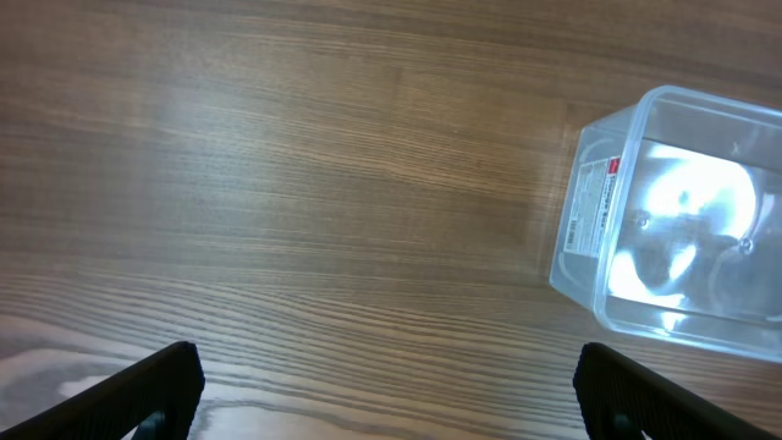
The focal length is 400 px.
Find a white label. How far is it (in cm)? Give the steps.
Position in the image: (595, 182)
Endpoints: (580, 254), (600, 160)
Apparent size = √((600 - 580)² + (254 - 160)²) = 96 px
Real size ≈ 8.2 cm
Depth = focal length · real size / apparent size = 400 · 8.2 / 96 = 34.2 cm
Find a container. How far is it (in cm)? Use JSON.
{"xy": [666, 263], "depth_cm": 39.8}
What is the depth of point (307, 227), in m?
0.36
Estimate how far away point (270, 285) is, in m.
0.36
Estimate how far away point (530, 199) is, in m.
0.38
